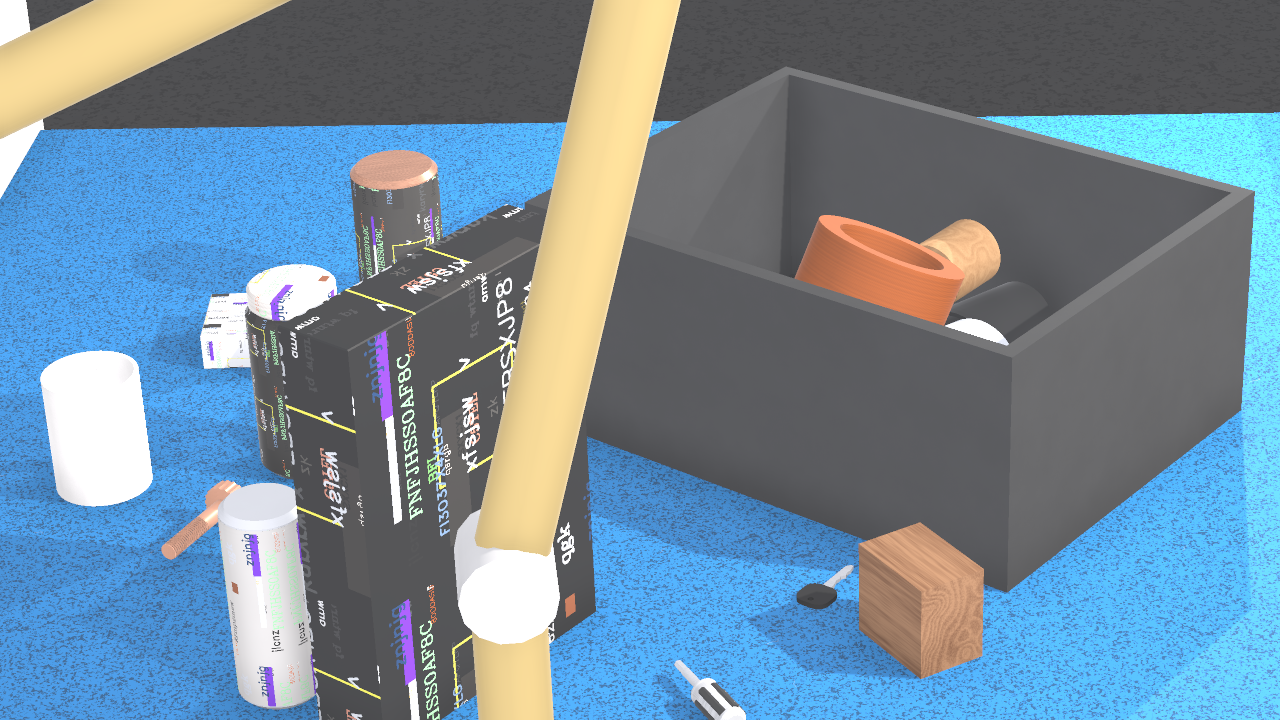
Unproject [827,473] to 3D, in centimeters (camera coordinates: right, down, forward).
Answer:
(12.4, 7.5, 197.8)

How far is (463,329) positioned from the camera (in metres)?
1.728

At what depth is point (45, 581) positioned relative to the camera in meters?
1.972

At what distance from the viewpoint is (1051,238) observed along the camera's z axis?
215.3 cm

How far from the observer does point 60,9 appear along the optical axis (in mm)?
5327

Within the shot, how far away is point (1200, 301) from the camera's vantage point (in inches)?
79.48

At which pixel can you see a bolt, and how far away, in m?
(200,521), 1.996 m

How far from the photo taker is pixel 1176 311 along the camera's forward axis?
1995 mm

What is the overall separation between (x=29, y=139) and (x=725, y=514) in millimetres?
894

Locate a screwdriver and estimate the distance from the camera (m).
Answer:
(711, 697), 1.790 m

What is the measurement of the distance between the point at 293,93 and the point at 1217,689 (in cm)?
332.2

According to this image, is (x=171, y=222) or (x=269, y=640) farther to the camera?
(x=171, y=222)

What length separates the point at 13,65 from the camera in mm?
1498

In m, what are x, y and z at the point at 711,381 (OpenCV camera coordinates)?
(0.048, 0.014, 2.016)

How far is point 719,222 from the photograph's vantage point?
7.337 ft

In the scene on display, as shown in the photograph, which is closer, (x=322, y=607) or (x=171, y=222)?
(x=322, y=607)

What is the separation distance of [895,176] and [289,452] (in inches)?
19.80

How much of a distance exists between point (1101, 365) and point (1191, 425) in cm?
15.8

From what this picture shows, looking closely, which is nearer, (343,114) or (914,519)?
(914,519)
